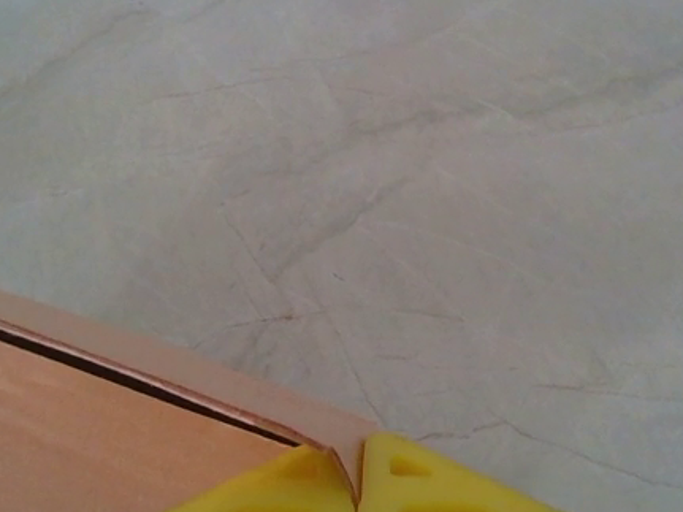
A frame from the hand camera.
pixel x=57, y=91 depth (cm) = 30.1
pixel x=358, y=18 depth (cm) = 27.7
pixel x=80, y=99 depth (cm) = 29.6
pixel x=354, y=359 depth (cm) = 21.8
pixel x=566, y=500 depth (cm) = 18.7
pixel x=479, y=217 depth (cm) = 22.8
